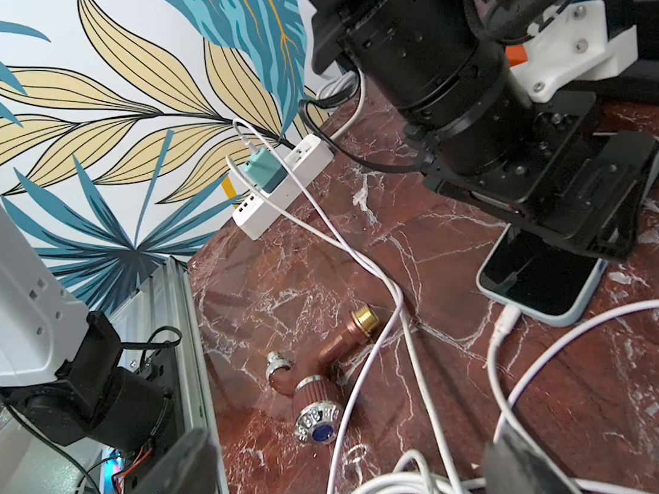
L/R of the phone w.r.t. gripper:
right
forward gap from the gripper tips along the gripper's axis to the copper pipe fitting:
175 millimeters
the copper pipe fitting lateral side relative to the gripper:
left
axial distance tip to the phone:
169 millimeters
